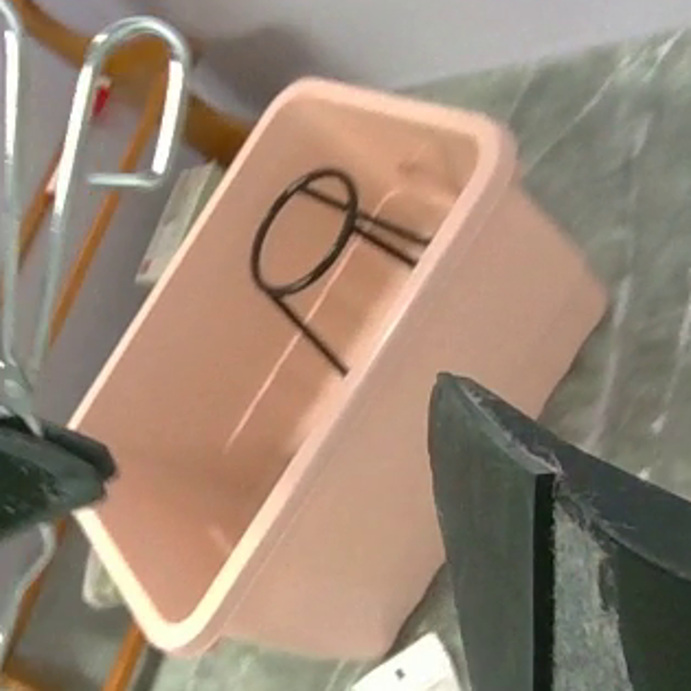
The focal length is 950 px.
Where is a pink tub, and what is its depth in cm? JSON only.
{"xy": [259, 529], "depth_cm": 42.0}
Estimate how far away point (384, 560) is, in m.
0.479
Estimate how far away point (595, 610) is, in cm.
8.2
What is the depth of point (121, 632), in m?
0.687
